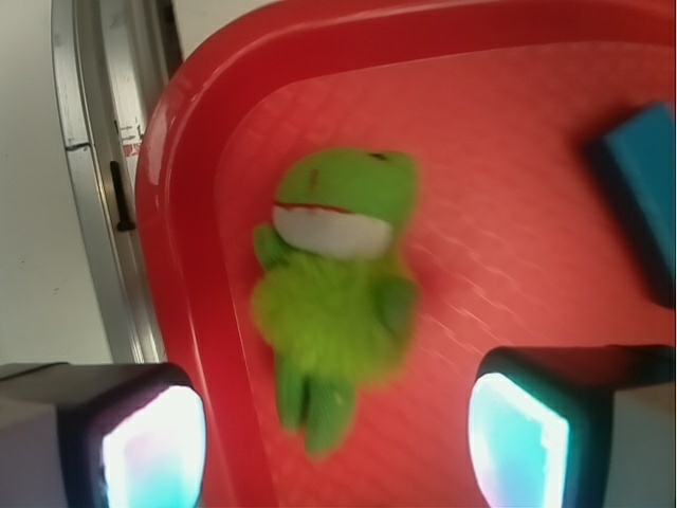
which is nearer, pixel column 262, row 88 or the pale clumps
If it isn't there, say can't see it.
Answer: can't see it
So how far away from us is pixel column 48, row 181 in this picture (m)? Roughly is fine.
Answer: 0.13 meters.
